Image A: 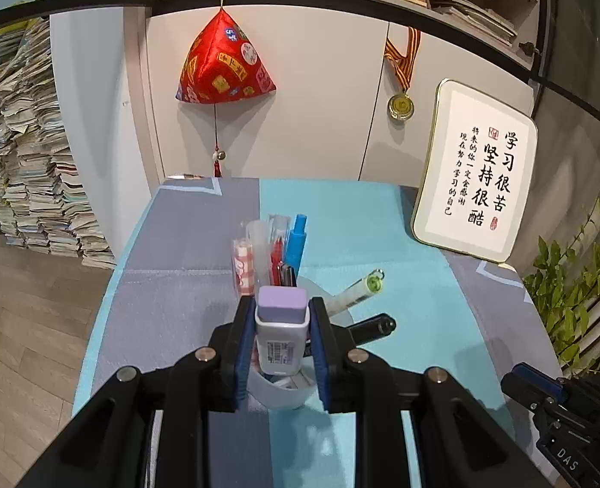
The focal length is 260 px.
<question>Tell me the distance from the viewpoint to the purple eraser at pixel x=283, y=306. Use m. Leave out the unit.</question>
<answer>0.110</answer>
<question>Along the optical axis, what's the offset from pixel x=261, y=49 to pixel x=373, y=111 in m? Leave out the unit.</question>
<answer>0.115</answer>
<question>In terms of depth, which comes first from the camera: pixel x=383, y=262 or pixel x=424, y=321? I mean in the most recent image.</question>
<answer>pixel x=424, y=321</answer>
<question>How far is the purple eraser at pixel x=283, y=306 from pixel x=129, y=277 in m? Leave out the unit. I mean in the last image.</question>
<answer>0.239</answer>
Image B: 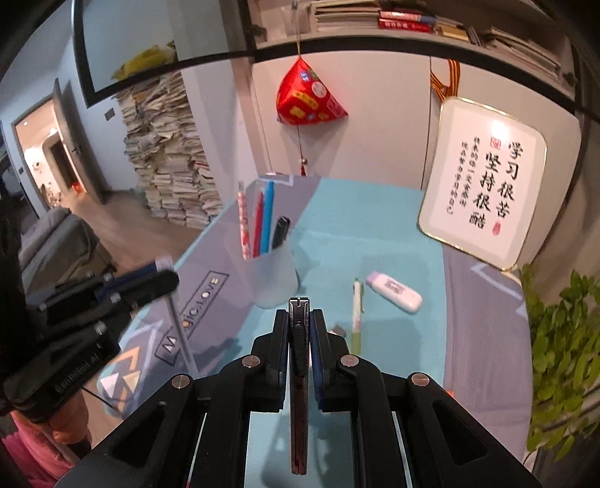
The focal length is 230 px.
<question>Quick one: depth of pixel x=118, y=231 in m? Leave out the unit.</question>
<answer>1.572</answer>
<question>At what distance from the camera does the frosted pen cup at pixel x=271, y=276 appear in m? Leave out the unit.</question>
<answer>0.254</answer>
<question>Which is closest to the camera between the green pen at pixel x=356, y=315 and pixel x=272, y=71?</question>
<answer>green pen at pixel x=356, y=315</answer>
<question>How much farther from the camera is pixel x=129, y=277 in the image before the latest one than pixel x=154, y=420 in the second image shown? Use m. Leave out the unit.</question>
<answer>0.208</answer>
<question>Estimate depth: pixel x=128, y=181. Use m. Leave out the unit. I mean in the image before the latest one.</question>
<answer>0.553</answer>
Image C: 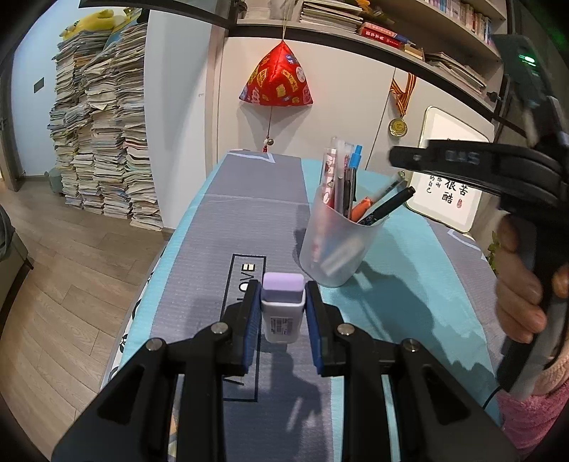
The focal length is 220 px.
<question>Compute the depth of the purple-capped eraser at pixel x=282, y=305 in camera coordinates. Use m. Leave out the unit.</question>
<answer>0.112</answer>
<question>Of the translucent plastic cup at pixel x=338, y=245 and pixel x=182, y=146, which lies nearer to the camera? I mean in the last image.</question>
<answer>translucent plastic cup at pixel x=338, y=245</answer>
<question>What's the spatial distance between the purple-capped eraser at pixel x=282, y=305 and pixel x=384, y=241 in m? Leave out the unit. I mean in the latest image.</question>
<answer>0.253</answer>
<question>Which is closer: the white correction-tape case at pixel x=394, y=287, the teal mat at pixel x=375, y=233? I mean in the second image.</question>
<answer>white correction-tape case</answer>
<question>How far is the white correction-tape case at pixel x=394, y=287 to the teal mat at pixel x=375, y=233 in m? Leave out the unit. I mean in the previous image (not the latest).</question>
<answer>0.123</answer>
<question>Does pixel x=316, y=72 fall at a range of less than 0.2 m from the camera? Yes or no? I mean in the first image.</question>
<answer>No</answer>
